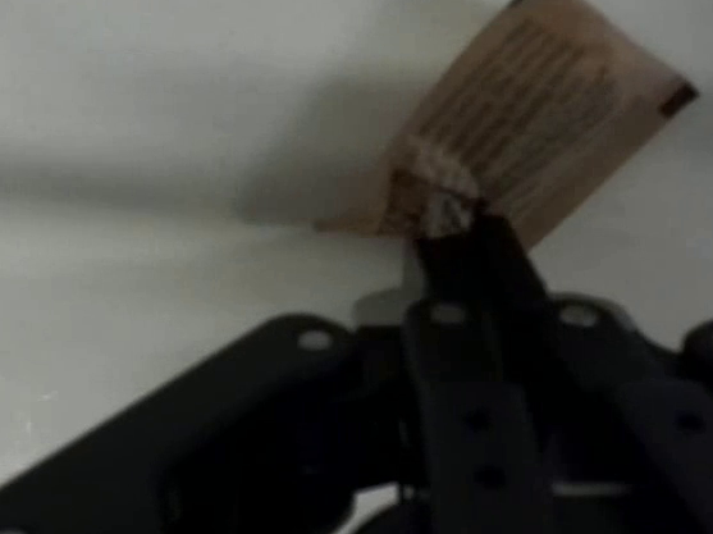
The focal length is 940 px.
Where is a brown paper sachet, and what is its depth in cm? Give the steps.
Pixel: (552, 99)
Opposite edges: (416, 236), (620, 31)
Apparent size = √((620 - 416)² + (236 - 31)²) = 289 px
Physical size ≈ 4.8 cm
Depth = focal length · physical size / apparent size = 940 · 4.8 / 289 = 15.6 cm
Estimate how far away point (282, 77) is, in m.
0.150
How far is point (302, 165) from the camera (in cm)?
16.1
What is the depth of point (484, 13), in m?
0.148
